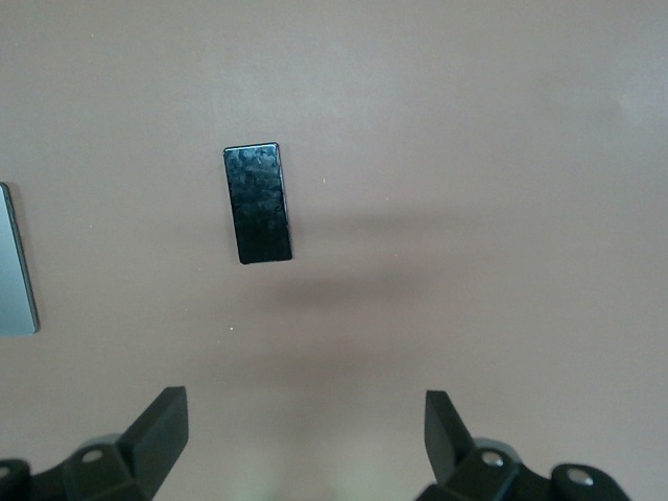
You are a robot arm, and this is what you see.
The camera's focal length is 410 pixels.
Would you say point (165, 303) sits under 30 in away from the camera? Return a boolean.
True
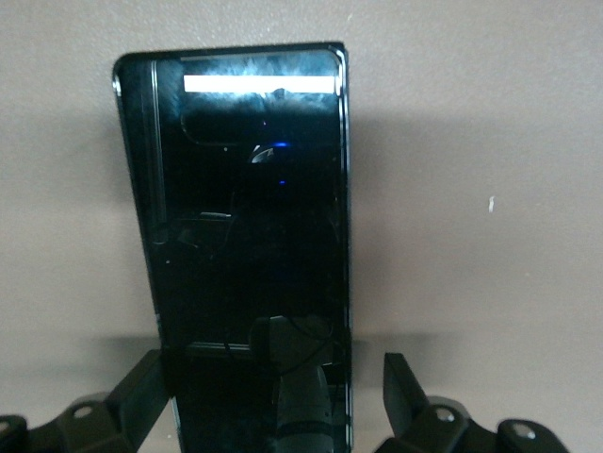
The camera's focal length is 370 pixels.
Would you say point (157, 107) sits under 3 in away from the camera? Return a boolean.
False
